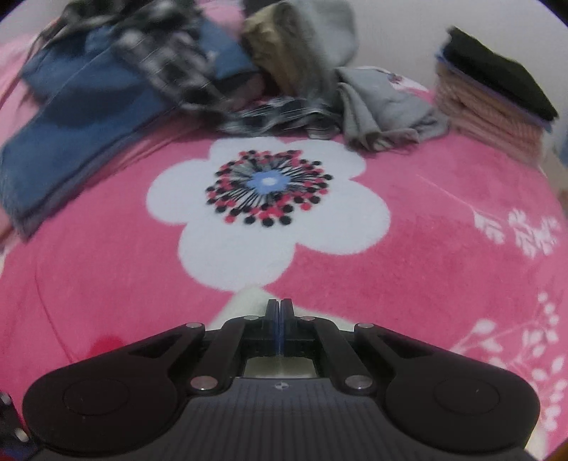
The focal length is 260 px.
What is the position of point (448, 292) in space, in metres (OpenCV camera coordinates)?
(0.127, 0.038, 0.170)

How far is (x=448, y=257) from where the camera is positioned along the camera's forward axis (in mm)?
191

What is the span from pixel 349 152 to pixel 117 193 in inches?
11.44

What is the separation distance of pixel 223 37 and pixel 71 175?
1.040ft

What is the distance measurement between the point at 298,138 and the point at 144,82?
22.9 cm

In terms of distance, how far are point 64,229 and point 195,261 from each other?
0.19 m

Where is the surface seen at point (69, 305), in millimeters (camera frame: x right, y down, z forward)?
(-191, 57, 176)

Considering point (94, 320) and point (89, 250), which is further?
point (89, 250)

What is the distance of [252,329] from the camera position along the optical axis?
0.10 metres

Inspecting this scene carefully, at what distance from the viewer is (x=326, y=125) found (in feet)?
1.08

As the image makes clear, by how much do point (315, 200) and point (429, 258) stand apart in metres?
0.12

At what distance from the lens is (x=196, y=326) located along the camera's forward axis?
8.7 centimetres

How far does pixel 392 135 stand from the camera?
29.9 cm

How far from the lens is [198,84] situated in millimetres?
297

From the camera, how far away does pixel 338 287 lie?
0.19 meters

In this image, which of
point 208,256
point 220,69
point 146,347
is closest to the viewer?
point 146,347

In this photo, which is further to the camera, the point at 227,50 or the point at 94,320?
the point at 227,50

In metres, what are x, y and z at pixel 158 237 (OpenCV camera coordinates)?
(-0.115, -0.005, 0.227)

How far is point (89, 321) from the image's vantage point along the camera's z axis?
0.17m

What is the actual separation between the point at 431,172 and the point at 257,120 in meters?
0.24

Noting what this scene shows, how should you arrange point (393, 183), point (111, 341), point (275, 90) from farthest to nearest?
point (275, 90) → point (393, 183) → point (111, 341)

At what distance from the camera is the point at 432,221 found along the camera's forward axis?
22.0 centimetres

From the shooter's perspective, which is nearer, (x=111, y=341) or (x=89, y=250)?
(x=111, y=341)
